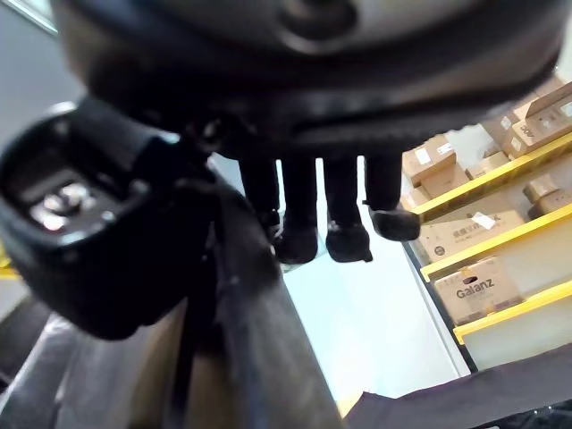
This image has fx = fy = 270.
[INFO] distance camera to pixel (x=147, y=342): 0.062m
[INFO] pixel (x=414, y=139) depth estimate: 0.065m
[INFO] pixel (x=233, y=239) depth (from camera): 0.070m
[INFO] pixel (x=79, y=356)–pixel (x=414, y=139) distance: 0.093m
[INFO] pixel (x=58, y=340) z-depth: 0.062m
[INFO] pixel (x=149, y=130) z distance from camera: 0.056m
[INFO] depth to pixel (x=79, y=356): 0.061m
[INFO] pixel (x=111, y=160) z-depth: 0.054m
